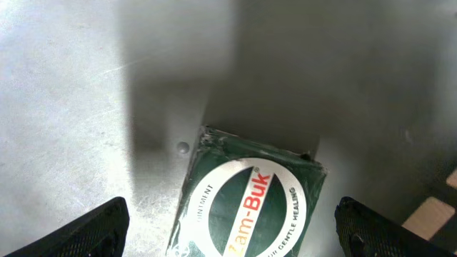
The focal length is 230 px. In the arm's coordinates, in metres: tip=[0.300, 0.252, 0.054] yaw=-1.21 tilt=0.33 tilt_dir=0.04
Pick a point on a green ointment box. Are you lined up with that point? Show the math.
Green ointment box: pixel (253, 185)
Where the gripper would land: (225, 196)
Gap right in the picture ≈ 0.014 m
Gap up in the picture ≈ 0.005 m
Picture right, in the arm's axes = (cos(yaw), sin(yaw)) = (cos(-1.21), sin(-1.21)) = (0.353, -0.936)
Picture up, in the arm's axes = (-sin(yaw), cos(yaw)) = (0.936, 0.353)
Move = gap right × picture right + gap up × picture up = 0.014 × (0.353, -0.936) + 0.005 × (0.936, 0.353) = (0.010, -0.011) m
New position = tip + move = (0.300, 0.252) + (0.010, -0.011) = (0.310, 0.241) m
Length of the move = √(0.010² + (-0.011)²) = 0.015 m
Lined up (within 0.02 m)? 0.015 < 0.02, so yes
